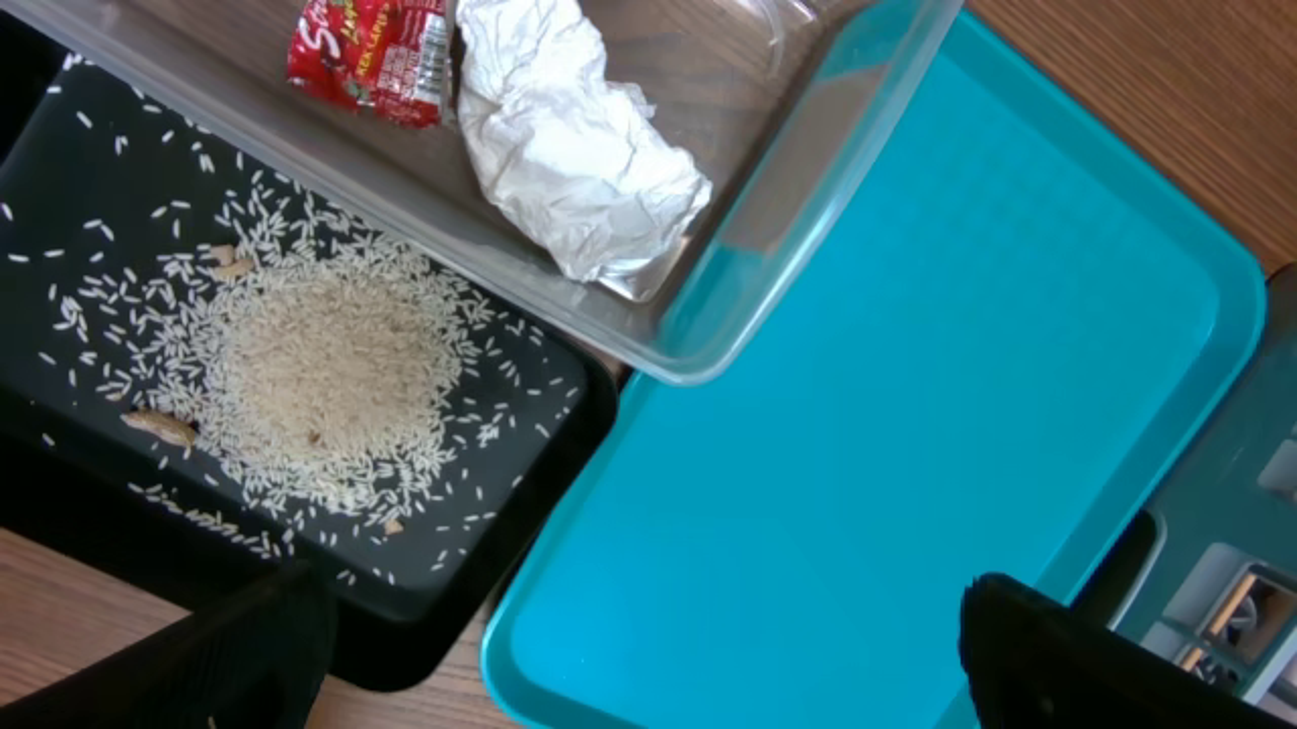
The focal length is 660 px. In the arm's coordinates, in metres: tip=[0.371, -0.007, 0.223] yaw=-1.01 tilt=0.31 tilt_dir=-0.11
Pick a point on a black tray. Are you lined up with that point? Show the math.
Black tray: at (78, 179)
Where the gripper would land: (558, 336)
Offset right in the picture ≈ -0.191 m
Offset up in the picture ≈ 0.070 m
Picture right, in the arm's axes = (cos(yaw), sin(yaw)) = (cos(-1.01), sin(-1.01)) = (0.532, -0.847)
Picture up, in the arm's axes = (-sin(yaw), cos(yaw)) = (0.847, 0.532)
Move = offset right × picture right + offset up × picture up = -0.191 × (0.532, -0.847) + 0.070 × (0.847, 0.532) = (-0.042, 0.199) m
Goal = tip + move = (0.371, -0.007) + (-0.042, 0.199) = (0.329, 0.192) m
Distance to move = √((-0.042)² + 0.199²) = 0.203 m
Lined up (within 0.02 m)? 0.203 ≥ 0.02, so no
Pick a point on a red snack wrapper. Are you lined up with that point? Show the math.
Red snack wrapper: at (371, 43)
Where the gripper would land: (558, 336)
Offset right in the picture ≈ -0.071 m
Offset up in the picture ≈ 0.122 m
Picture right, in the arm's axes = (cos(yaw), sin(yaw)) = (cos(-1.01), sin(-1.01)) = (0.532, -0.847)
Picture up, in the arm's axes = (-sin(yaw), cos(yaw)) = (0.847, 0.532)
Move = offset right × picture right + offset up × picture up = -0.071 × (0.532, -0.847) + 0.122 × (0.847, 0.532) = (0.066, 0.125) m
Goal = tip + move = (0.371, -0.007) + (0.066, 0.125) = (0.437, 0.118) m
Distance to move = √(0.066² + 0.125²) = 0.141 m
Lined up (within 0.02 m)? 0.141 ≥ 0.02, so no
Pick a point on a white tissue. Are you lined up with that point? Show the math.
White tissue: at (596, 189)
Where the gripper would land: (558, 336)
Offset right in the picture ≈ 0.013 m
Offset up in the picture ≈ 0.066 m
Picture right, in the arm's axes = (cos(yaw), sin(yaw)) = (cos(-1.01), sin(-1.01)) = (0.532, -0.847)
Picture up, in the arm's axes = (-sin(yaw), cos(yaw)) = (0.847, 0.532)
Move = offset right × picture right + offset up × picture up = 0.013 × (0.532, -0.847) + 0.066 × (0.847, 0.532) = (0.063, 0.024) m
Goal = tip + move = (0.371, -0.007) + (0.063, 0.024) = (0.434, 0.017) m
Distance to move = √(0.063² + 0.024²) = 0.067 m
Lined up (within 0.02 m)? 0.067 ≥ 0.02, so no
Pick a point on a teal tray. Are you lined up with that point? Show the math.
Teal tray: at (935, 438)
Where the gripper would land: (558, 336)
Offset right in the picture ≈ 0.206 m
Offset up in the picture ≈ -0.062 m
Picture right, in the arm's axes = (cos(yaw), sin(yaw)) = (cos(-1.01), sin(-1.01)) = (0.532, -0.847)
Picture up, in the arm's axes = (-sin(yaw), cos(yaw)) = (0.847, 0.532)
Move = offset right × picture right + offset up × picture up = 0.206 × (0.532, -0.847) + (-0.062) × (0.847, 0.532) = (0.057, -0.207) m
Goal = tip + move = (0.371, -0.007) + (0.057, -0.207) = (0.428, -0.214) m
Distance to move = √(0.057² + (-0.207)²) = 0.215 m
Lined up (within 0.02 m)? 0.215 ≥ 0.02, so no
